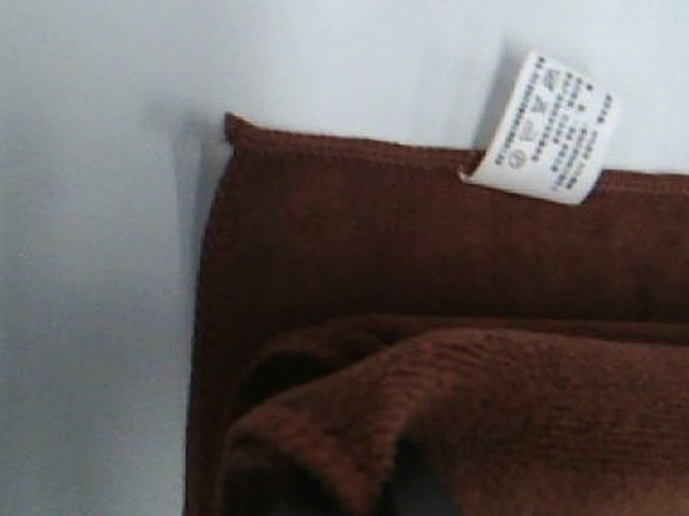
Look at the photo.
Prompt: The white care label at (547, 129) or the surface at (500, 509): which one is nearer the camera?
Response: surface at (500, 509)

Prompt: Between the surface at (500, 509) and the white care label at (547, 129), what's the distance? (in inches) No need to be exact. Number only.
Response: 3

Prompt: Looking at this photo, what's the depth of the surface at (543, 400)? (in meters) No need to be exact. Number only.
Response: 0.14

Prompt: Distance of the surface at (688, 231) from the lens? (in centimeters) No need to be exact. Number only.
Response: 21

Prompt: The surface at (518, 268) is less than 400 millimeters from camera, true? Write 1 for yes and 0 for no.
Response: 1

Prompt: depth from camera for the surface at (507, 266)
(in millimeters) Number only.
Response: 191

